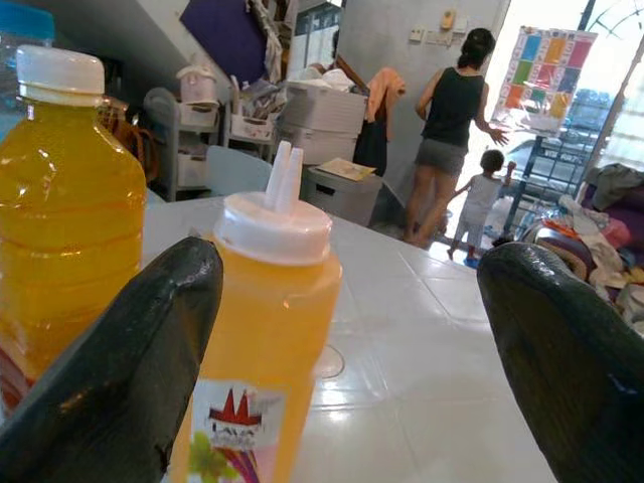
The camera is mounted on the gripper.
Q: Between the spot at (277, 378) and the spot at (367, 381), what's closest to the camera? Return JSON.
A: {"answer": "spot at (277, 378)"}
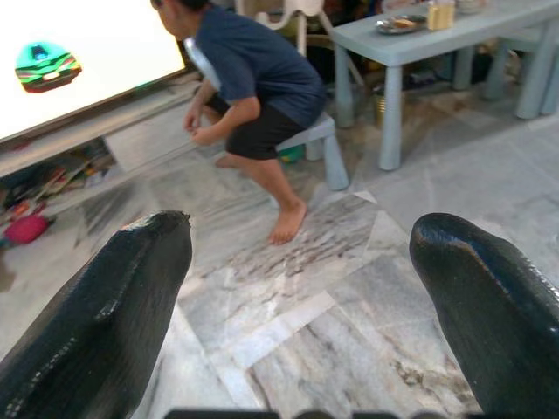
Q: Between the spot at (258, 119) and the spot at (26, 72), what's closest to the camera? Return JSON.
A: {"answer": "spot at (258, 119)"}
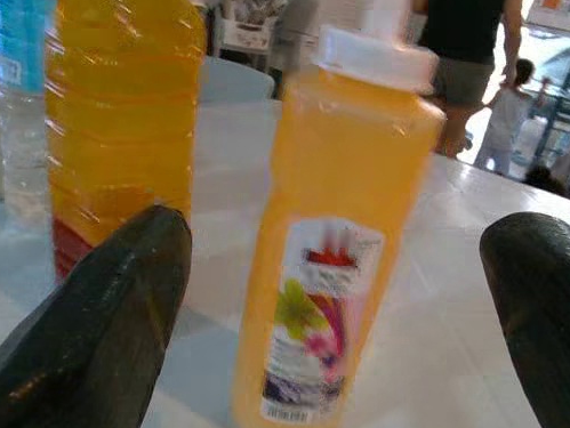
Q: Between the spot at (97, 167) and the spot at (128, 412), what's closest to the camera? Return JSON.
A: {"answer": "spot at (128, 412)"}
